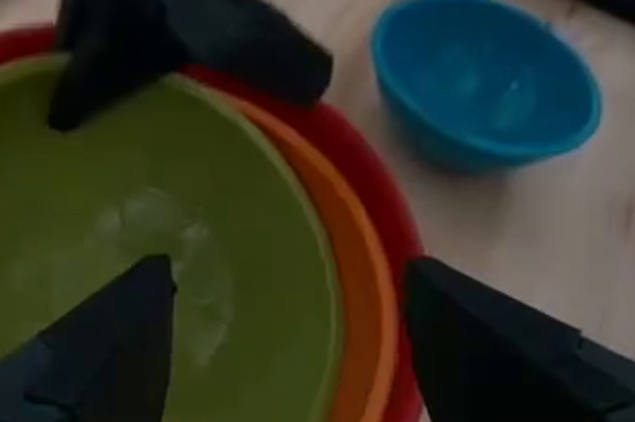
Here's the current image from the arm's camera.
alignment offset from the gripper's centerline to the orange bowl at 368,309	1.5 inches right, 3.2 inches down.
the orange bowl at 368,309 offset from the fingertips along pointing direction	5.0 inches.
